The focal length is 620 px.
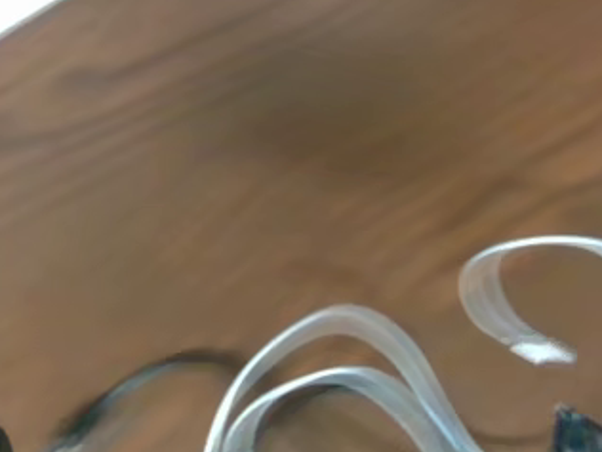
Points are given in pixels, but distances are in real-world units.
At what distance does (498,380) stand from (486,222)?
0.094 metres

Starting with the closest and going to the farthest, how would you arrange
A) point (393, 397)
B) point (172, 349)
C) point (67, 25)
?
point (393, 397) < point (172, 349) < point (67, 25)

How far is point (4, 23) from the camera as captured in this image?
451 mm

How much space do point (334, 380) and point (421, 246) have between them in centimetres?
9.6

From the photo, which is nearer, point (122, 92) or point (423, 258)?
point (423, 258)

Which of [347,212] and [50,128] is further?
[50,128]

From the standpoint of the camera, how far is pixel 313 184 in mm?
400

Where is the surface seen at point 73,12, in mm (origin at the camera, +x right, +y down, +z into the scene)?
(-173, -161, 469)

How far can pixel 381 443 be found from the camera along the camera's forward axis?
34.1 cm

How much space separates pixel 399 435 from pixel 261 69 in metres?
0.256

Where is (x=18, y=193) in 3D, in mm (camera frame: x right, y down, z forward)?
(-197, -23, 421)

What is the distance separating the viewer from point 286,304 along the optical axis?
375 millimetres

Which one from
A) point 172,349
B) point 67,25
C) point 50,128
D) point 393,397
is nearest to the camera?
point 393,397

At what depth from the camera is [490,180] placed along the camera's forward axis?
38.8 cm

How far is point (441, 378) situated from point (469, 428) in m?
0.030

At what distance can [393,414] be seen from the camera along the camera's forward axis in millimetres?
346

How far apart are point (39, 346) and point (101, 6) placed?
10.11 inches

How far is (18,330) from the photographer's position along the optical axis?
0.387m

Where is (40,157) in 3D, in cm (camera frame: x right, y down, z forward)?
(-18.3, -4.8, 43.0)

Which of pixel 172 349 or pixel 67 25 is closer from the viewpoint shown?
pixel 172 349

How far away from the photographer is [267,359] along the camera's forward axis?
364 mm

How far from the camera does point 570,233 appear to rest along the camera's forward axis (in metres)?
0.370

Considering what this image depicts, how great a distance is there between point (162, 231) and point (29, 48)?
18.8 cm
